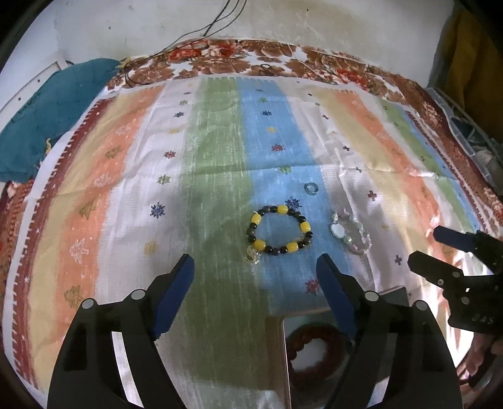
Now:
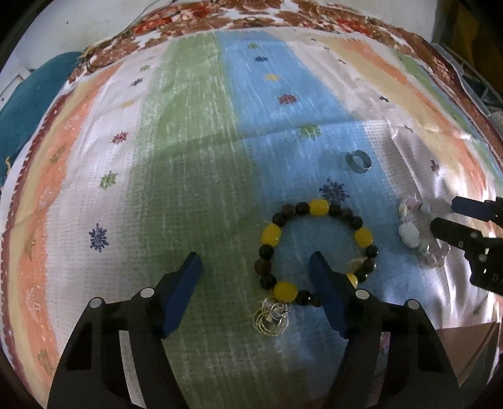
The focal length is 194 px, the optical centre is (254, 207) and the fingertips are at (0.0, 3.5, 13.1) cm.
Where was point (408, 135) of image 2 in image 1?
[354, 174]
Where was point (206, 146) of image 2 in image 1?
[227, 171]
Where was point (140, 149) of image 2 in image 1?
[186, 165]
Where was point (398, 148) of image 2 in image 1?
[342, 182]
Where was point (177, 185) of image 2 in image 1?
[210, 188]
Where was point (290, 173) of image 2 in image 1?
[270, 191]
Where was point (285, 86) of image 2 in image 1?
[278, 137]
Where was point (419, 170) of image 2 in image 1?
[357, 196]
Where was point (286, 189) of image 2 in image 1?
[267, 198]
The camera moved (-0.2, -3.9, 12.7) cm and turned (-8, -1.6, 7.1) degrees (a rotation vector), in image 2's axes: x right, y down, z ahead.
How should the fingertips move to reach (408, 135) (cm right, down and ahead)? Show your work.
Match in image 1: (354, 174)
Lens distortion: too large to triangulate
Depth by eye ~ 15.8 cm
Right of the camera ~ 17.6 cm
Down from the camera ~ -8.3 cm
Offset = (right, down, depth) - fingertips = (17.6, -8.3, 15.8) - (0.0, 3.5, 13.1) = (17.6, -11.8, 2.7) cm
Between the fingers? no
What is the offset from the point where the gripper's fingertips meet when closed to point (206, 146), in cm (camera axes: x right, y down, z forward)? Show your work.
Match in image 1: (227, 171)
Lens distortion: too large to triangulate
Depth by eye ~ 15.3 cm
Right of the camera ~ -4.1 cm
Down from the camera ~ -5.2 cm
Offset = (right, down, depth) - fingertips = (-4.1, -5.2, 15.3) - (0.0, 3.5, 13.1) = (-4.1, -8.7, 2.2) cm
Between the fingers? no
